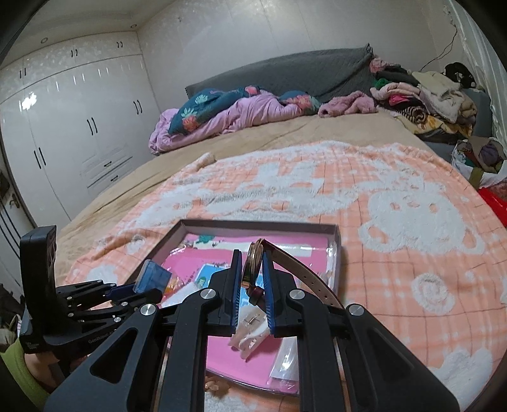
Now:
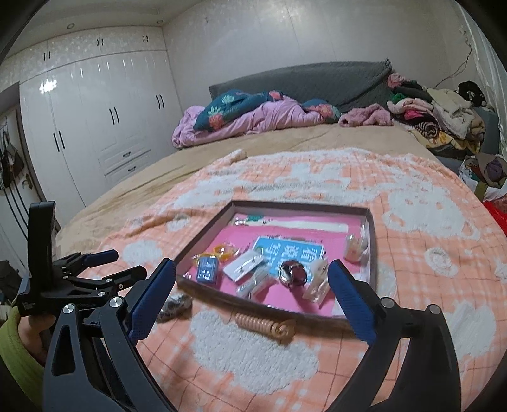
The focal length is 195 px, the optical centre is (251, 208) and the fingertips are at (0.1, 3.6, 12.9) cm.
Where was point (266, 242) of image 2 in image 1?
[211, 272]
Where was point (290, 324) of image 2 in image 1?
[220, 379]
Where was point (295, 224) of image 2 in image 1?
[246, 247]
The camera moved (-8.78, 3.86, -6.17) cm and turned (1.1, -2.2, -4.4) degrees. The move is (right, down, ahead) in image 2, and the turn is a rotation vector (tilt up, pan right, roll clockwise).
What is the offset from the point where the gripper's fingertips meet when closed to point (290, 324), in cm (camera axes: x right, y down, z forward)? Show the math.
In image 1: (220, 379)
Lens distortion: too large to triangulate
Depth: about 20.0 cm
Right of the camera: about 4.6 cm
Down from the camera: about 13.8 cm
Offset = (right, down, depth) - fingertips = (4.6, 13.8, 20.0) - (0.1, 3.6, 12.9) = (4.5, 10.2, 7.1) cm
Between the fingers? no
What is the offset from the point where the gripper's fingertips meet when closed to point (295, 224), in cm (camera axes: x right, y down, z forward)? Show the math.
In image 1: (246, 247)
Lens distortion: small
Without the rotation = (246, 247) rotated by (-1.1, 2.2, 4.4) degrees = (250, 251)
Disparity in x = 250 - 295 = -45 px
Pixels from centre = 250 - 251 = -1 px
Depth = (focal length * move right - pixels from centre * move ahead) / disparity = (195 * (-8.78) - (-1) * (-6.17)) / (-45) = (-1712.1 - 6.17) / (-45) = -1718.27 / (-45) = 38.2 cm
Right of the camera = (x - centre x) * depth / focal length = (295 - 251) * 38.2 / 195 = 8.6 cm
Down from the camera = (y - centre y) * depth / focal length = (224 - 208) * 38.2 / 195 = 3.1 cm
Offset = (right, down, depth) - fingertips = (8.6, 3.1, 38.2) - (0.1, 3.6, 12.9) = (8.5, -0.5, 25.3) cm
Between the fingers? no
